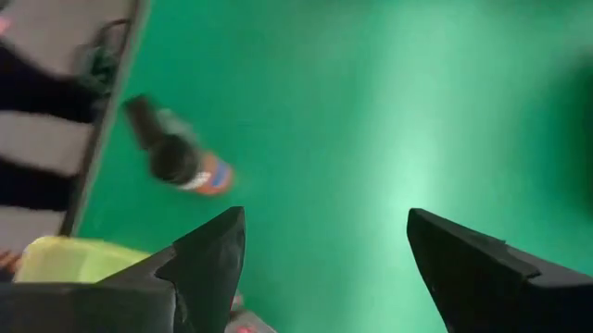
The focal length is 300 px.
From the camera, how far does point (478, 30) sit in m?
0.37

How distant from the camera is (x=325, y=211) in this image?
0.34 meters

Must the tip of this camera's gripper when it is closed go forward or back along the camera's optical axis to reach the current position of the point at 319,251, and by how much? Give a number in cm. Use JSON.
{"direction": "forward", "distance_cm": 22.5}

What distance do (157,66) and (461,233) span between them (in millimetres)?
429

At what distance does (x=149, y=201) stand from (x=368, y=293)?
0.28 m

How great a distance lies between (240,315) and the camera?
315mm

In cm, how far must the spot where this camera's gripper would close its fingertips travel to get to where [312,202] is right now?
23.7

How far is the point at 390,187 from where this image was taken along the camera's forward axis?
340mm

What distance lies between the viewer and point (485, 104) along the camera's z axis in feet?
1.14

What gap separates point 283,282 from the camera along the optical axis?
0.33 metres

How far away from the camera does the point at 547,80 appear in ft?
1.13

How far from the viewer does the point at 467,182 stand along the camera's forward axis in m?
0.33

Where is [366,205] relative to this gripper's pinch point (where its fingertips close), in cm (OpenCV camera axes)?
(6.4, 2.3, 22.9)

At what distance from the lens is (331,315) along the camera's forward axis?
0.32 meters

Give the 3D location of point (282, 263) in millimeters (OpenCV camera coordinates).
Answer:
(-20, 106, 336)

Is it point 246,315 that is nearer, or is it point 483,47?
point 246,315

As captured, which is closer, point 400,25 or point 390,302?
point 390,302

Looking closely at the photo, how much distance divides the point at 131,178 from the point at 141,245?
0.275 feet

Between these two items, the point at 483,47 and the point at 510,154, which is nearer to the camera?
the point at 510,154

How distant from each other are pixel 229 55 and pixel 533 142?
37.9 centimetres

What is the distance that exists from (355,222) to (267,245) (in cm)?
10.3

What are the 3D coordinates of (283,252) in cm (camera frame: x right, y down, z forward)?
(-1.9, 9.4, 33.8)

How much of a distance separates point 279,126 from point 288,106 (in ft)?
0.09

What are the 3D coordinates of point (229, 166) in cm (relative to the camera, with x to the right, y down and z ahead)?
(-8.5, -0.3, 36.4)

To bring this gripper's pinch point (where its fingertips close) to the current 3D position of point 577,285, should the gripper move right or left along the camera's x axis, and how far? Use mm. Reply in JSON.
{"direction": "right", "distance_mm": 40}
